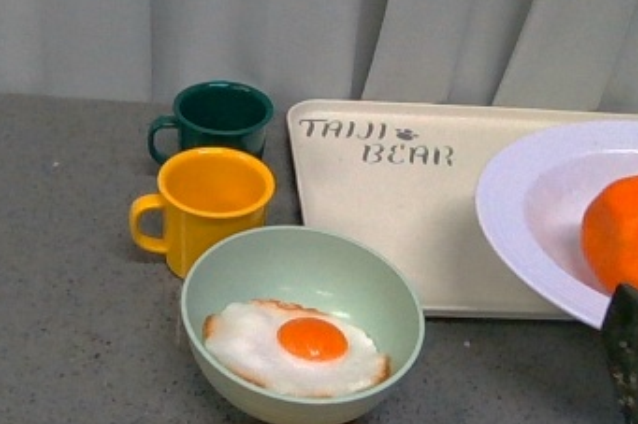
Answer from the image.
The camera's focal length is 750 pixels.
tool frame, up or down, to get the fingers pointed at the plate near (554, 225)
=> down
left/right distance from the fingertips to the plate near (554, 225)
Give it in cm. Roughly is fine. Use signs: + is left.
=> -21
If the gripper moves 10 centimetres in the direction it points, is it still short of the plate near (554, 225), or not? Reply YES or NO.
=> YES
